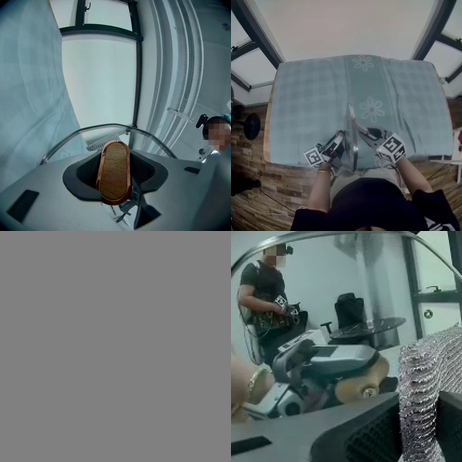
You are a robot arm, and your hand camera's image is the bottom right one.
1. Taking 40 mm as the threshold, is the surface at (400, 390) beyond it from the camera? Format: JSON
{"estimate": true}
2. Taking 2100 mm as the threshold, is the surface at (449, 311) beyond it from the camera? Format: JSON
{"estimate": false}
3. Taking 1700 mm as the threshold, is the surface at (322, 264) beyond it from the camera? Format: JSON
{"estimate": true}
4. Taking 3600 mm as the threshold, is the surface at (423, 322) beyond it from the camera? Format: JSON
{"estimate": false}
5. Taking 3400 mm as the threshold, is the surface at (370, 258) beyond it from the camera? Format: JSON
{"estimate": false}
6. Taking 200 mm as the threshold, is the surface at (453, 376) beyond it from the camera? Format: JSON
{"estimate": false}
